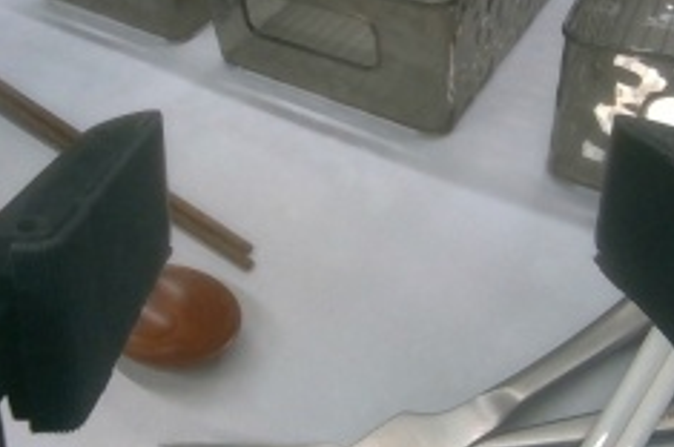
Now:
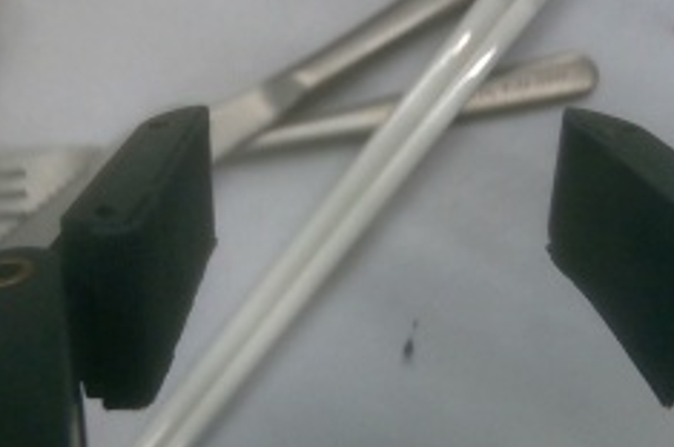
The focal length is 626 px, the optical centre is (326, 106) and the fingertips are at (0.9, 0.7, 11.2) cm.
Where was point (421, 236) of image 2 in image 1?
out of view
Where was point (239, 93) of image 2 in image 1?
[459, 405]
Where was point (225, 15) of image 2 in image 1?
[437, 339]
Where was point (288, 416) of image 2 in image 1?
out of view
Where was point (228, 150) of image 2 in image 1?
out of view
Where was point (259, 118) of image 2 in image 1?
[480, 427]
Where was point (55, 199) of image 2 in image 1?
out of view
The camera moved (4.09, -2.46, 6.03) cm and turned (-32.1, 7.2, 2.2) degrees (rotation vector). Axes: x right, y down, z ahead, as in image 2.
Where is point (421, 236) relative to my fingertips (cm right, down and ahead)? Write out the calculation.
In image 1: out of view, so can't triangulate
Depth by eye ~ 16.2 cm
Right of the camera = (x - centre x) * depth / focal length = (421 - 326) * 16.2 / 626 = 2.5 cm
Down from the camera = (y - centre y) * depth / focal length = (236 - 106) * 16.2 / 626 = 3.4 cm
From the fingertips = (right, down, depth) - fingertips = (2.5, 3.4, 16.2) - (0.9, 0.7, 11.2) = (1.6, 2.7, 5.0) cm
Would closing now pinch that exact spot? no
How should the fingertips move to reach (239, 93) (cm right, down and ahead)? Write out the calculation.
In image 1: (459, 405)
Lens distortion: small
Without the rotation = (459, 405) rotated by (32.1, -7.2, -2.2) degrees = (372, 29)
Shift in x = 372 - 239 = 133 px
Pixels from centre = 372 - 326 = 46 px
Depth = (focal length * move right - pixels from centre * move ahead) / shift = (626 * 4.09 - 46 * 6.03) / 133 = (2560.34 - 277.38) / 133 = 2282.96 / 133 = 17.2 cm
Right of the camera = (x - centre x) * depth / focal length = (239 - 326) * 17.2 / 626 = -2.4 cm
Down from the camera = (y - centre y) * depth / focal length = (93 - 106) * 17.2 / 626 = -0.4 cm
From the fingertips = (right, down, depth) - fingertips = (-2.4, -0.4, 17.2) - (0.9, 0.7, 11.2) = (-3.3, -1.1, 6.0) cm
Would closing now pinch that exact spot? no
